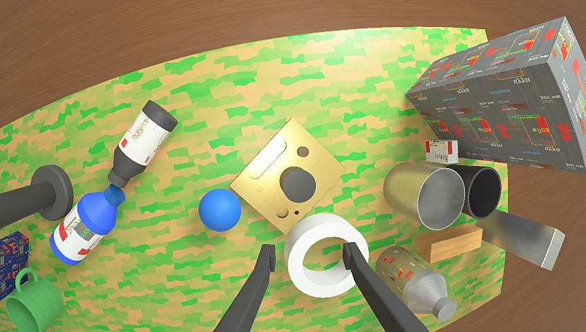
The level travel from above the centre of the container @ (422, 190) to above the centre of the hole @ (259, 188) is 228 millimetres.
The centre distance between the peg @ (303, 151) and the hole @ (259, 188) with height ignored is 76 millimetres.
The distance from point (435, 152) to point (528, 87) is 209 millimetres.
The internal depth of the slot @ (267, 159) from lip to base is 11 millimetres.
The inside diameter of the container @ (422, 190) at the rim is 80 millimetres.
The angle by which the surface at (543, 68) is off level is 90°.
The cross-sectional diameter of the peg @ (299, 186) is 40 millimetres.
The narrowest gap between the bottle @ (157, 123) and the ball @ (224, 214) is 86 millimetres.
